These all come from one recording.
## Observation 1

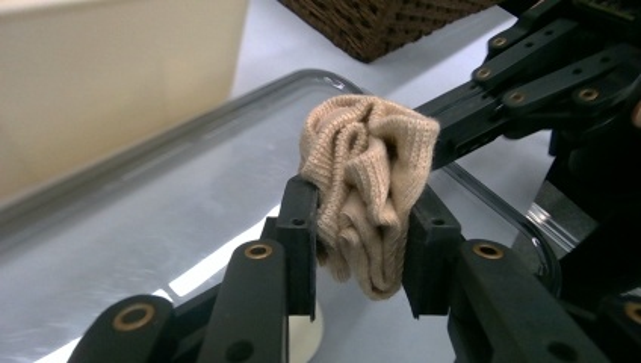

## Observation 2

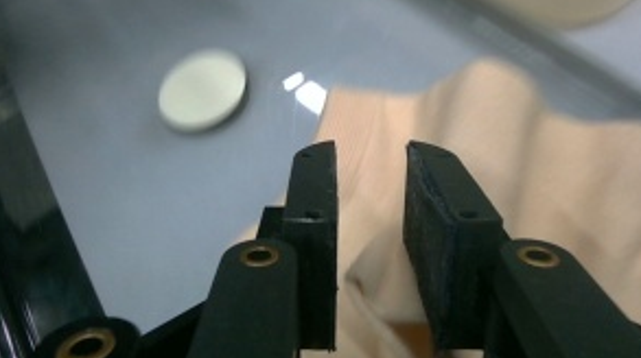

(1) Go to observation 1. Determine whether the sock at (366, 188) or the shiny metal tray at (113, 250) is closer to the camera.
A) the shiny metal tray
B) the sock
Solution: B
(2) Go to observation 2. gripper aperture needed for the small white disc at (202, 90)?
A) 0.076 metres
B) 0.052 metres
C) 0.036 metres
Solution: C
